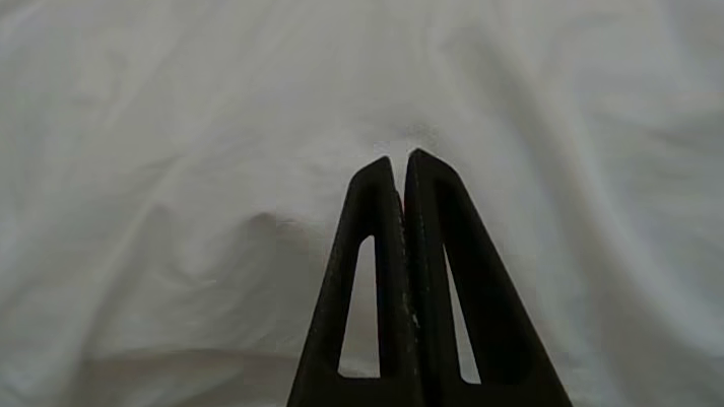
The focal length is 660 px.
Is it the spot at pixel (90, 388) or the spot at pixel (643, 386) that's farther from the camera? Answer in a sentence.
The spot at pixel (90, 388) is further away.

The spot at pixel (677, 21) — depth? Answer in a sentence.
It's roughly 31.6 cm from the lens.

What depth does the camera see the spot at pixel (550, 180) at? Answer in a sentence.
The camera is 28.8 cm from the spot at pixel (550, 180).

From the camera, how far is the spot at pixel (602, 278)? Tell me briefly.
Roughly 28.7 cm.

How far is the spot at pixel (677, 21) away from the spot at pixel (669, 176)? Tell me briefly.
Estimated: 8.3 cm.

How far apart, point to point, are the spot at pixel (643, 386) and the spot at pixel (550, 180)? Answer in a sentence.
The distance is about 10.3 cm.

